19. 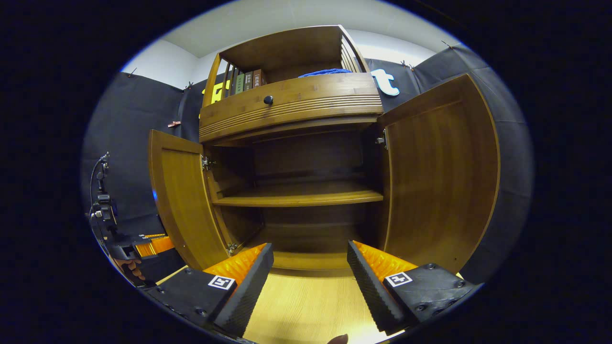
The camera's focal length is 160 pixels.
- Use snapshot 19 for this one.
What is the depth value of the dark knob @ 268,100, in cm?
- 33.6 cm
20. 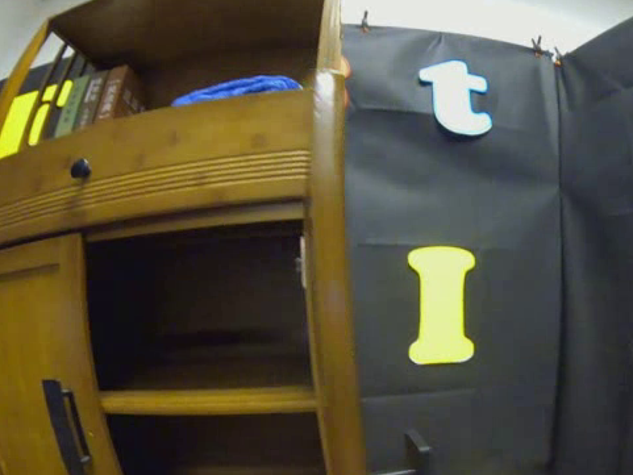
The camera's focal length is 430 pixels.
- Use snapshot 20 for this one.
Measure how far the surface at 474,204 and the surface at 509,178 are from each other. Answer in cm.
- 15.1 cm
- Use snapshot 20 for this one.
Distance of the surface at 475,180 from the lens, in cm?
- 108.7 cm
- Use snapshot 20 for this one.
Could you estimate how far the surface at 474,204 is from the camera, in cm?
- 107.5 cm
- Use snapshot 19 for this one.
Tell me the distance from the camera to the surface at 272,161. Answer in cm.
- 74.5 cm
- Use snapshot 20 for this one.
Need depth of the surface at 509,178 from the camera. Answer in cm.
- 109.4 cm
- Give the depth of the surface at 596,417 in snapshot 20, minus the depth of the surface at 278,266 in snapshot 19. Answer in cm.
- 34.9 cm
